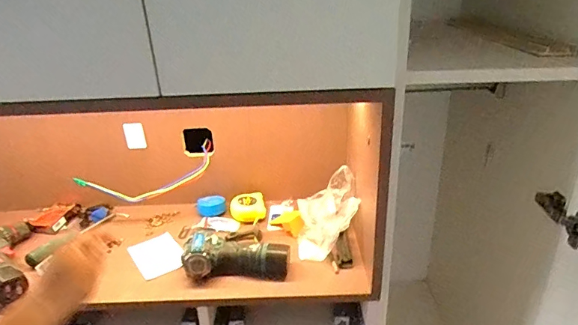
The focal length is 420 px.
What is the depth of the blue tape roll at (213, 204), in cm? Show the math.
Edges: (195, 206), (226, 206)
Real size ≈ 7.0 cm
Apparent size = 226 − 195 = 31 px
Depth = focal length × real size / apparent size = 420 × 7.0 / 31 = 94.8 cm
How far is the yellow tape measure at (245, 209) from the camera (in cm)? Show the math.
Edges: (229, 208), (266, 208)
Real size ≈ 8.3 cm
Apparent size = 266 − 229 = 37 px
Depth = focal length × real size / apparent size = 420 × 8.3 / 37 = 94.2 cm
